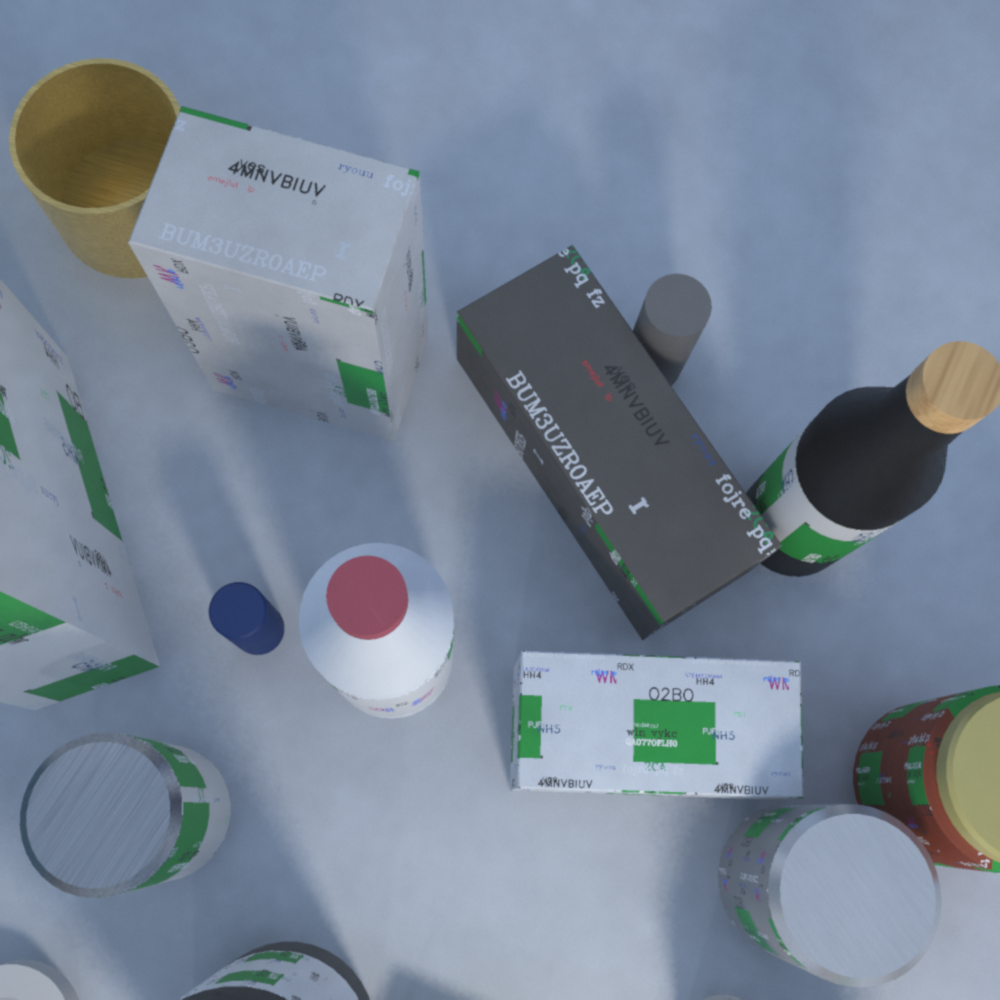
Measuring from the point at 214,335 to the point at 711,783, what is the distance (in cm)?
31.0

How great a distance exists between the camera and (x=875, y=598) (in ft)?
2.169

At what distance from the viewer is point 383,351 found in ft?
1.801

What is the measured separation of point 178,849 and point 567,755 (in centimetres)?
17.3

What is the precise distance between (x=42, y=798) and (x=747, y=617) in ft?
1.175

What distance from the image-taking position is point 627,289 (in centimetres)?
69.9

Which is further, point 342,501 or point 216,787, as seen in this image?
point 342,501

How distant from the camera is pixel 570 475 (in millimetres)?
599

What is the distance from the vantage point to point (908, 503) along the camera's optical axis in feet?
1.708

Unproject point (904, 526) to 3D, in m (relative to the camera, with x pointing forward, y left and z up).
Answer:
(0.671, -0.220, -0.014)

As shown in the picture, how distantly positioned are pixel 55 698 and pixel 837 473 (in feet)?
1.297

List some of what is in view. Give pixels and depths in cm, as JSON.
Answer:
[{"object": "box", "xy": [610, 442], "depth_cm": 60.4}]

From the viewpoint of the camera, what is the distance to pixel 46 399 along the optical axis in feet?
1.923

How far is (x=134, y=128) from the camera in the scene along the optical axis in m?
0.695

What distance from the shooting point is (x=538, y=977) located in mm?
609

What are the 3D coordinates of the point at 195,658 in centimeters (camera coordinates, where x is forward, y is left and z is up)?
(64.0, 15.8, -8.2)

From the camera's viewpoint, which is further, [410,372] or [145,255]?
[410,372]

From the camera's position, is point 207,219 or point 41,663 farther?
point 41,663
